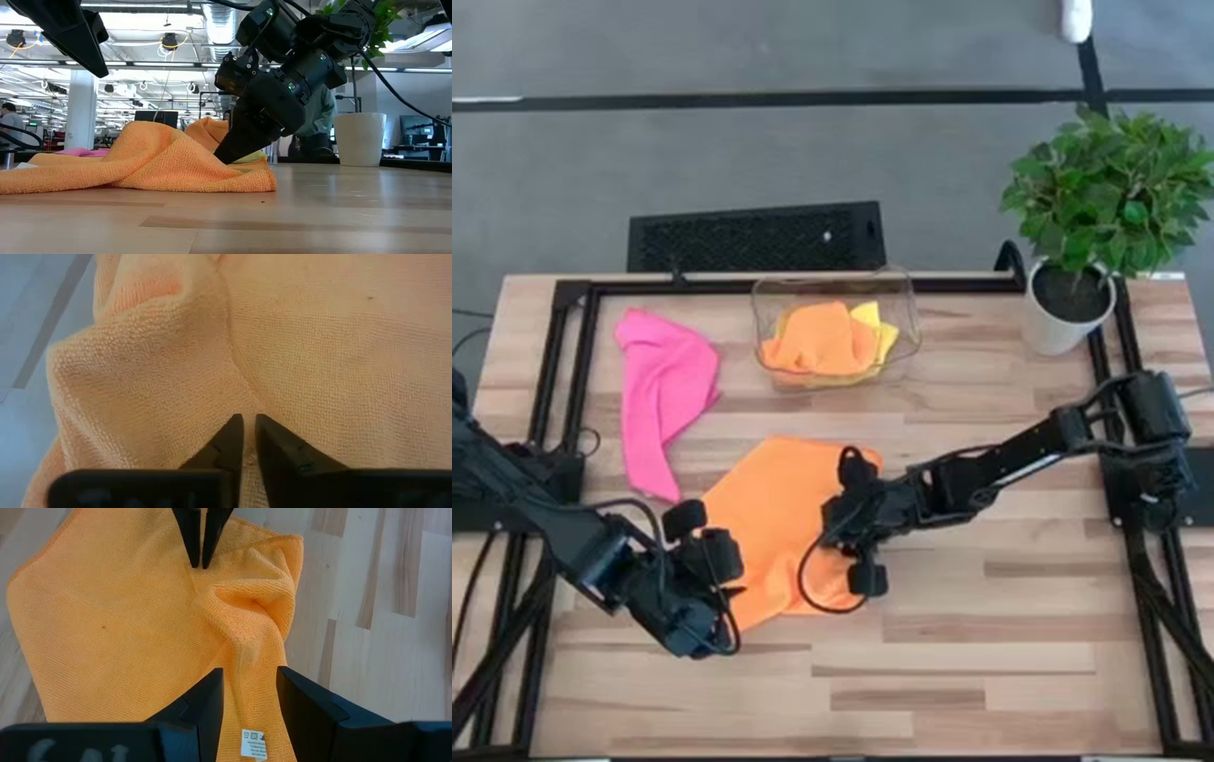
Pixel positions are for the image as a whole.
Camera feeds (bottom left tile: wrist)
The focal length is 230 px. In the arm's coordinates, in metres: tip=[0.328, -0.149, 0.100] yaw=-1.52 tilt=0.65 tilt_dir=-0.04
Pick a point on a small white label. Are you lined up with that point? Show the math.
Small white label: pixel (253, 744)
Spot straight below the gripper: (232, 690)
Gap right in the image: about 0.017 m
Gap up in the image: about -0.045 m
Image right, in the arm's axes = (cos(yaw), sin(yaw)) = (cos(-1.52), sin(-1.52)) = (0.051, -0.999)
Image up, in the arm's axes = (-sin(yaw), cos(yaw)) = (0.999, 0.051)
Move = gap right * image right + gap up * image up = 0.017 * (0.051, -0.999) + (-0.045) * (0.999, 0.051) = (-0.044, -0.019) m
Target = tip + move = (0.328, -0.149) + (-0.044, -0.019) = (0.284, -0.168) m
Length of the move = sqrt((-0.044)^2 + (-0.019)^2) = 0.048 m
Lined up (within 0.02 m)? 0.048 >= 0.02, so no
